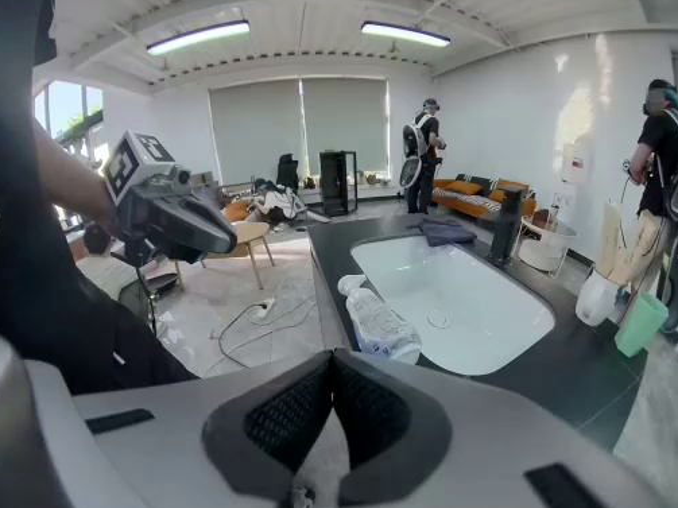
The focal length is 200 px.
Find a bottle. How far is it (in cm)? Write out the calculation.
Location: (380, 324)
Edges: (356, 343), (391, 309)
Apparent span = √((391 − 356)² + (343 − 309)²) = 49 px
Physical span ≈ 5.8 cm
Distance from the camera = focal length × physical span ÷ apparent span = 200 × 5.8 ÷ 49 = 23.7 cm
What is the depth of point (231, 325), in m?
1.257
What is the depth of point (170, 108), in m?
2.730
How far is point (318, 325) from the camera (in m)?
1.274
